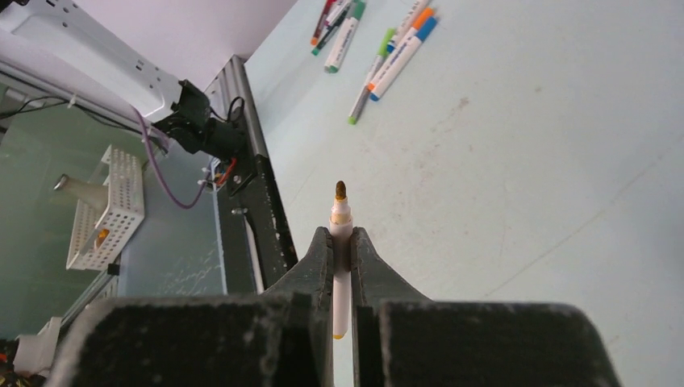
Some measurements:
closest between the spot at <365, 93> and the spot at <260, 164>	The spot at <365, 93>
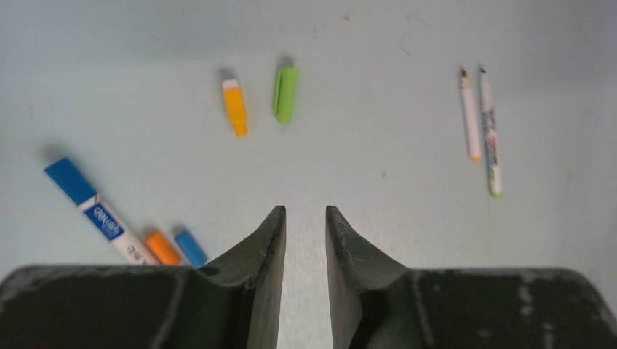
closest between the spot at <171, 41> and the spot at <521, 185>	The spot at <171, 41>
